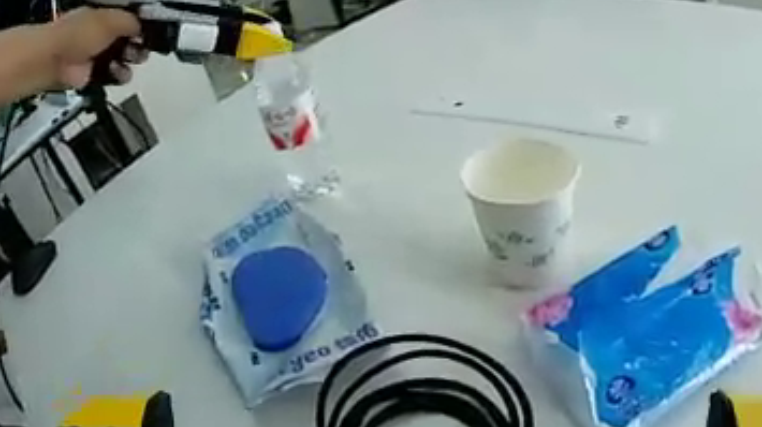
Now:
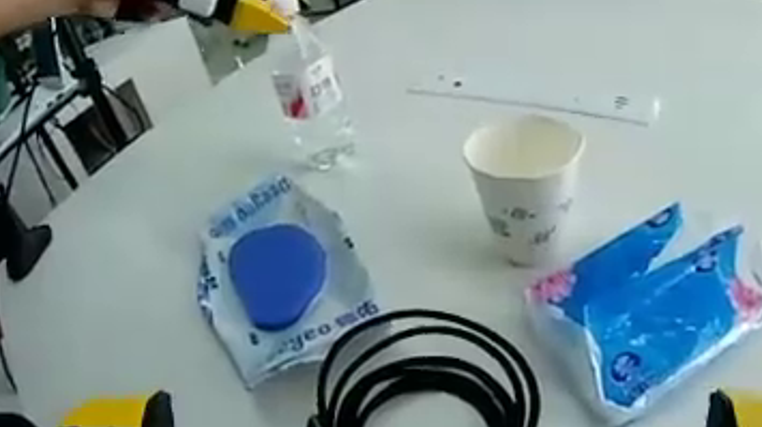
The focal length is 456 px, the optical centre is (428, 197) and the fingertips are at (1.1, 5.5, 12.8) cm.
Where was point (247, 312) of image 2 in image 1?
[249, 332]
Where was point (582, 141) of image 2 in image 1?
[578, 166]
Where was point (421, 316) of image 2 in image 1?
[419, 340]
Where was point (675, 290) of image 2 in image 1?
[671, 313]
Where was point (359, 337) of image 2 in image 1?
[358, 360]
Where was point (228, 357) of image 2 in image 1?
[230, 376]
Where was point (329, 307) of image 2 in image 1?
[329, 329]
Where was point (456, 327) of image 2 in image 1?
[452, 351]
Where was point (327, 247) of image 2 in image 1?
[328, 270]
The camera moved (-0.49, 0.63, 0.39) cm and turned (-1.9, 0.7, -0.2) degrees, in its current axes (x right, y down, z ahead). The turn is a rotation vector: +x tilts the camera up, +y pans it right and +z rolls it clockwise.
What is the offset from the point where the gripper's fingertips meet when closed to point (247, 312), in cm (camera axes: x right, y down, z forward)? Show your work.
Match in image 1: (249, 332)
Lens distortion: too large to triangulate
Estimated depth ~ 31.6 cm
Right of the camera ~ -13.6 cm
Down from the camera ~ 8.7 cm
Offset = (right, down, depth) - fingertips = (-13.6, 8.7, 31.6) - (1.1, 5.5, 12.8) = (-14.7, 3.2, 18.8) cm
If I closed now, would that point be between the fingertips? no
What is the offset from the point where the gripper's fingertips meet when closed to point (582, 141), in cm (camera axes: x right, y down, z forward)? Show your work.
Match in image 1: (578, 166)
Lens distortion: small
Corrected for the turn = (578, 166) rotated by (1.9, -0.7, 0.2) degrees = (572, 151)
Shift in x = 572 - 582 = -10 px
Pixels from centre = 572 - 428 = 144 px
Depth = (focal length * move right - pixels from centre * move ahead) / shift = (456 * (-0.49) - 144 * 0.39) / (-10) = (-223.44 - 56.16) / (-10) = -279.6 / (-10) = 28.0 cm
Right of the camera ~ 9.8 cm
Down from the camera ~ -3.6 cm
Offset = (right, down, depth) - fingertips = (9.8, -3.6, 28.0) - (1.1, 5.5, 12.8) = (8.7, -9.1, 15.2) cm
If I closed now, would that point be between the fingertips? no
